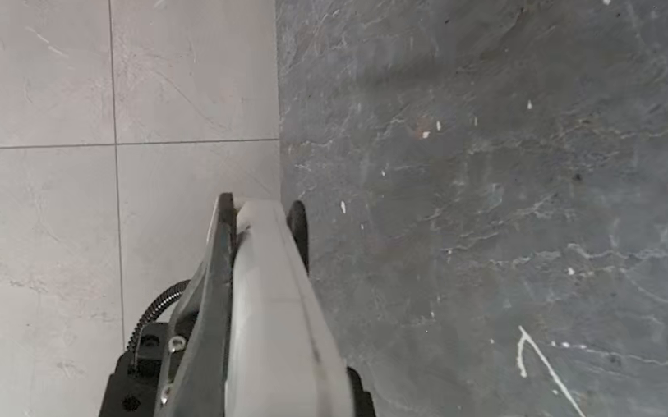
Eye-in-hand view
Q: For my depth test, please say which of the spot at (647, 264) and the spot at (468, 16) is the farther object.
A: The spot at (468, 16).
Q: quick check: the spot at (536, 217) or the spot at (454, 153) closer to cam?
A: The spot at (536, 217).
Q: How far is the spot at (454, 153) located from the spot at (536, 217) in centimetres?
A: 6.9 centimeters.
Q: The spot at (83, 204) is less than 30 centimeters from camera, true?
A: No.
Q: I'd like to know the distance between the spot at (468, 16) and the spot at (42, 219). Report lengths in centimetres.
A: 48.9 centimeters.
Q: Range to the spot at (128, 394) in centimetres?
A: 19.7 centimeters.
